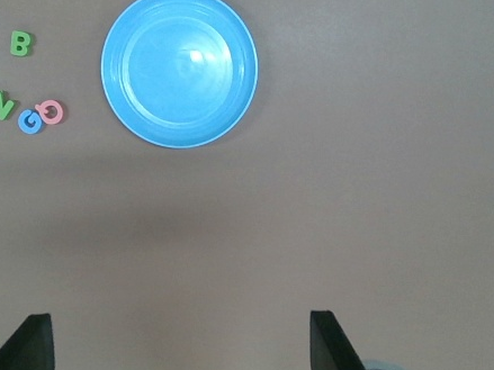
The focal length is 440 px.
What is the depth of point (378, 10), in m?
0.547
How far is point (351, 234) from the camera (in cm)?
59.7
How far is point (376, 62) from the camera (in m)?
0.558
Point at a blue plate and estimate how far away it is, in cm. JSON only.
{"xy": [179, 63], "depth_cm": 56.7}
